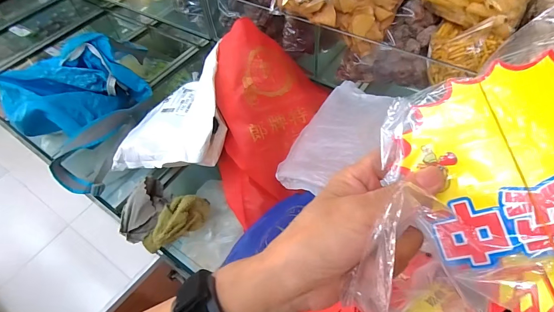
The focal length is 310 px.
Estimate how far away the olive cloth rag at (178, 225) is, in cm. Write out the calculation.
Edge pixels: (142, 242), (209, 204)
True span ~ 14.4 cm
Apparent span = sqrt((209 - 142)**2 + (242 - 204)**2) = 77 px
Depth = focal length * true span / apparent span = 310 * 14.4 / 77 = 58.0 cm
